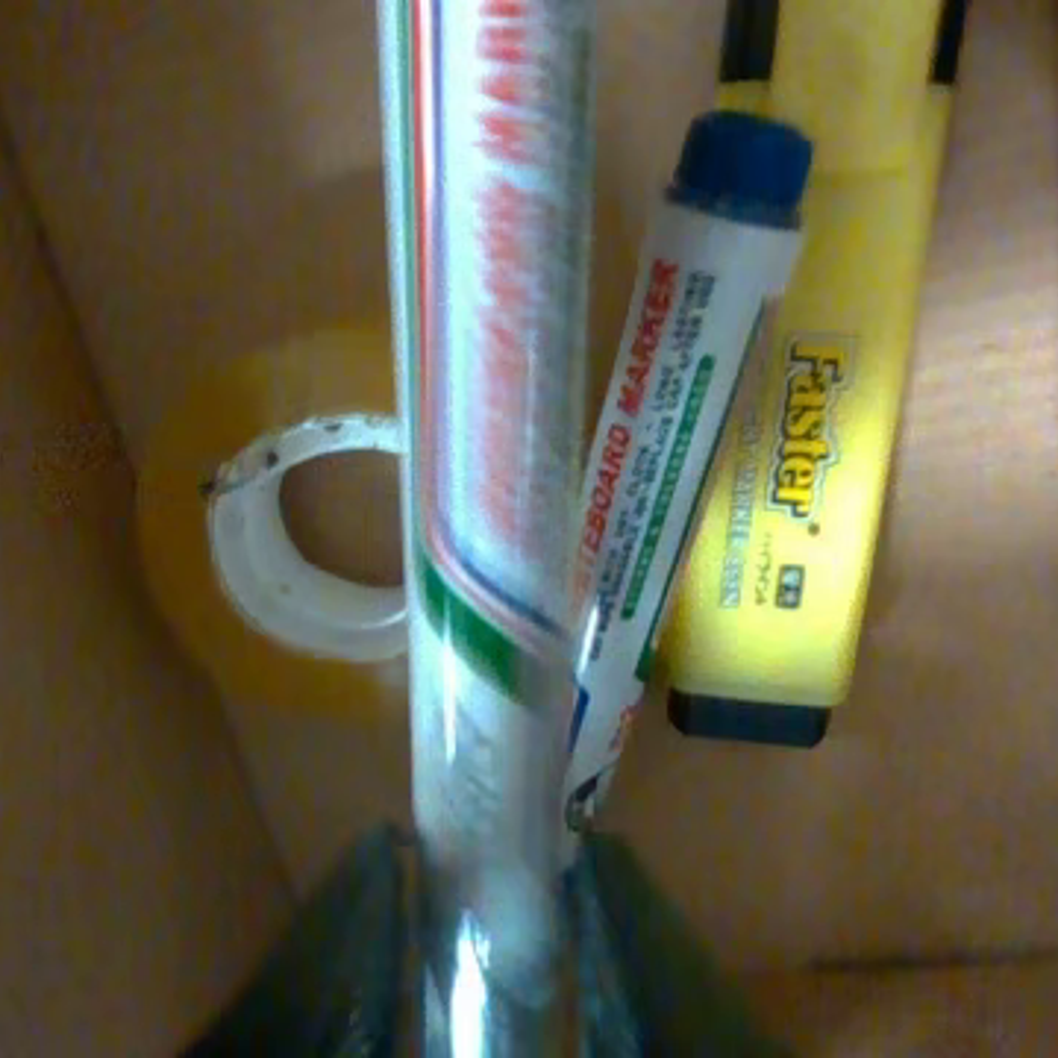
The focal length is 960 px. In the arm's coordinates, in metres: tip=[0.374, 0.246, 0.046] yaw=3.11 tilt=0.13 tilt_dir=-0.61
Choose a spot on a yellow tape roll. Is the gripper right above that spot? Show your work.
Yellow tape roll: pixel (289, 630)
Spot straight below the gripper: (534, 636)
Error right in the image ≈ -0.033 m
Error up in the image ≈ 0.005 m
Image right, in the arm's axes = (cos(yaw), sin(yaw)) = (cos(3.11), sin(3.11)) = (-1.000, 0.032)
Image up, in the arm's axes = (-sin(yaw), cos(yaw)) = (-0.032, -1.000)
Move = error right × image right + error up × image up = -0.033 × (-1.000, 0.032) + 0.005 × (-0.032, -1.000) = (0.033, -0.006) m
Goal = tip + move = (0.374, 0.246) + (0.033, -0.006) = (0.407, 0.240) m
Distance to move = √(0.033² + (-0.006)²) = 0.034 m
Lined up (within 0.02 m)? 0.034 ≥ 0.02, so no
